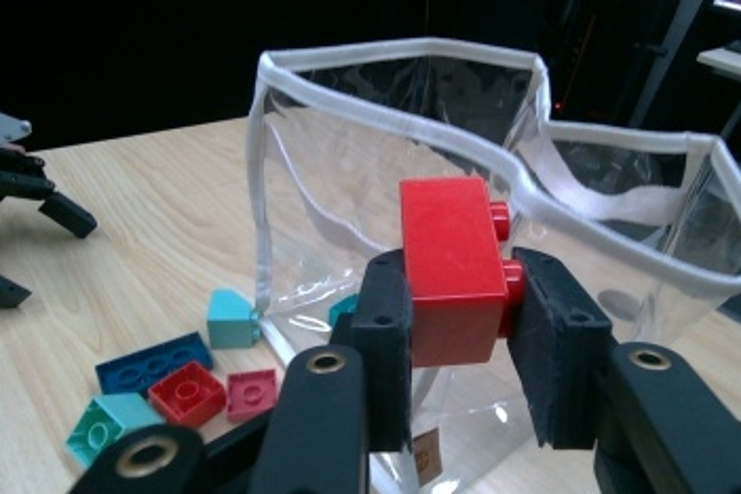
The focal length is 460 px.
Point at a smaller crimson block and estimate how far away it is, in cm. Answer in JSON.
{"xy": [186, 395], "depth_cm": 29.1}
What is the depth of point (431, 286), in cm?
9.2
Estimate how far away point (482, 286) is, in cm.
9.2
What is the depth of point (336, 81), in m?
0.288
